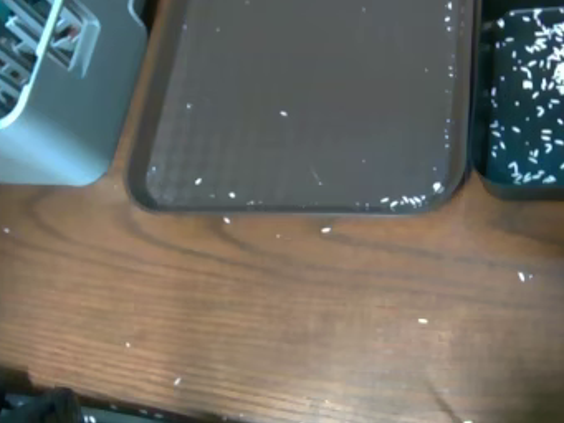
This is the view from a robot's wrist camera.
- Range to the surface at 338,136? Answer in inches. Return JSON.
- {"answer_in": 17.5}
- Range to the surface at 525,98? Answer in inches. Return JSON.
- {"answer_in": 15.5}
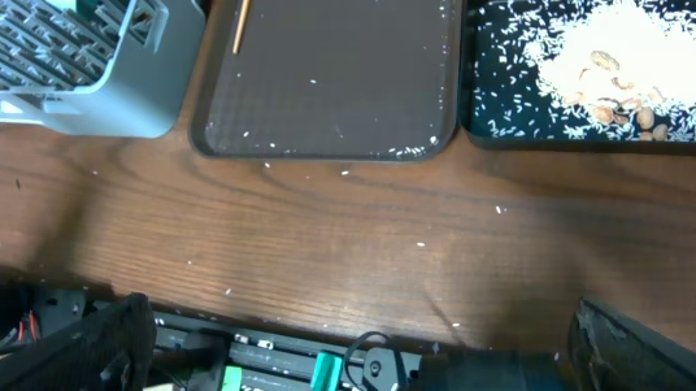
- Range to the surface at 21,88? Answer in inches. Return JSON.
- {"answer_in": 17.8}
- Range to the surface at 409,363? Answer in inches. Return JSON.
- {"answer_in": 13.3}
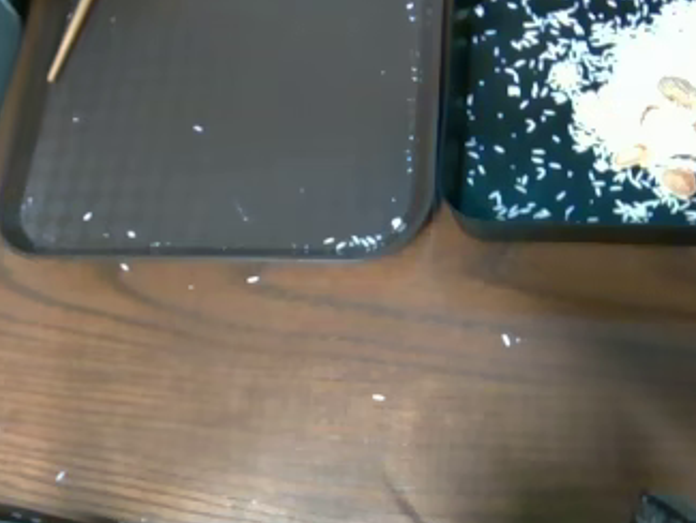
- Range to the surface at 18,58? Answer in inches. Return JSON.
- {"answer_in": 20.4}
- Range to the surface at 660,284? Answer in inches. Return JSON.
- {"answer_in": 14.7}
